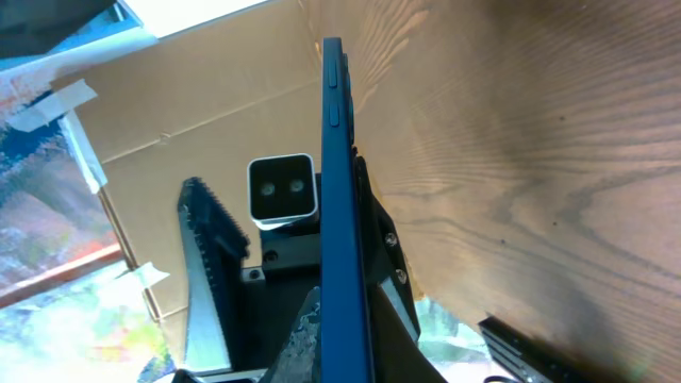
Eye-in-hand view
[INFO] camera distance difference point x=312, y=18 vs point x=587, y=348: 45.1 cm
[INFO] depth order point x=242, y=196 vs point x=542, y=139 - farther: point x=242, y=196
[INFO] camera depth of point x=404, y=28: 38.7 cm
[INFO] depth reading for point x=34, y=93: 72.1 cm
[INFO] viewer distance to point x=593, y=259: 25.8 cm
